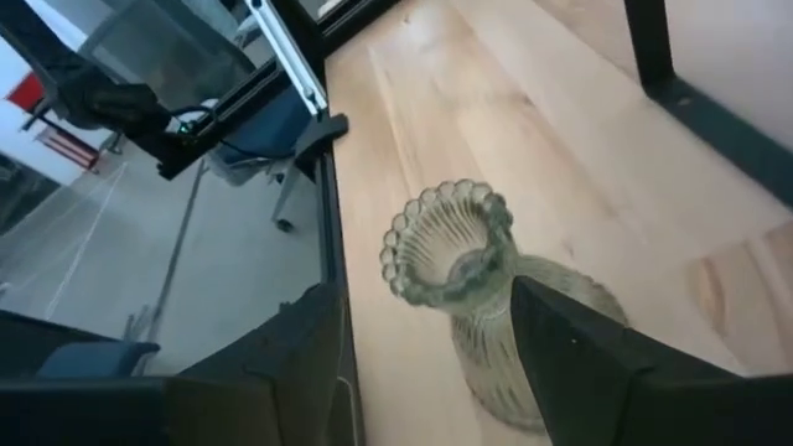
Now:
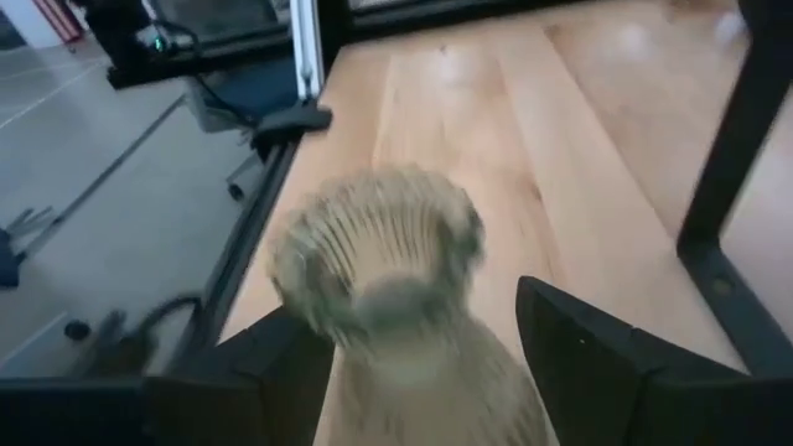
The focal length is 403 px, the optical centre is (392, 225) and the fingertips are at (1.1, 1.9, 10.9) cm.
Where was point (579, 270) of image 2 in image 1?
[579, 143]
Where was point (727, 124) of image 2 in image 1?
out of view
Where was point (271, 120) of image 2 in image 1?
[302, 143]
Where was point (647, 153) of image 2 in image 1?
[599, 25]
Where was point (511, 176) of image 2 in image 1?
[503, 99]
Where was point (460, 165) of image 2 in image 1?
[462, 107]
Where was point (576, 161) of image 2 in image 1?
[548, 60]
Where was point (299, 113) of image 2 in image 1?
[320, 128]
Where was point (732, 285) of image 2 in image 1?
[691, 97]
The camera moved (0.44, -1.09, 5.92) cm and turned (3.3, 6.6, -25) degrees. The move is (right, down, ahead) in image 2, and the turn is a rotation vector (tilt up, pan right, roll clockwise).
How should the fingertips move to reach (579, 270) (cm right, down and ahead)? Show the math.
Match in image 1: (579, 143)
Lens distortion: small
Without the rotation = (579, 143) rotated by (-3.3, -6.6, 25) degrees = (537, 242)
Parallax in x = 537 - 579 = -42 px
Pixels from centre = 537 - 392 = 145 px
Depth = (focal length * move right - pixels from centre * move ahead) / parallax = (403 * 0.44 - 145 * 5.92) / (-42) = (177.32 - 858.4) / (-42) = -681.08 / (-42) = 16.2 cm
Right of the camera = (x - centre x) * depth / focal length = (579 - 392) * 16.2 / 403 = 7.5 cm
Down from the camera = (y - centre y) * depth / focal length = (270 - 225) * 16.2 / 403 = 1.8 cm
From the fingertips = (right, down, depth) - fingertips = (7.5, 1.8, 16.2) - (1.1, 1.9, 10.9) = (6.4, -0.1, 5.3) cm
Would closing now pinch that exact spot? no
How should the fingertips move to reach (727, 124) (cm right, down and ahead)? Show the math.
Match in image 1: out of view, so can't triangulate
Depth by eye: about 12.6 cm
Right of the camera: about 10.7 cm
Down from the camera: about -3.2 cm
From the fingertips = (right, down, depth) - fingertips = (10.7, -3.2, 12.6) - (1.1, 1.9, 10.9) = (9.6, -5.1, 1.7) cm
Would closing now pinch that exact spot? no
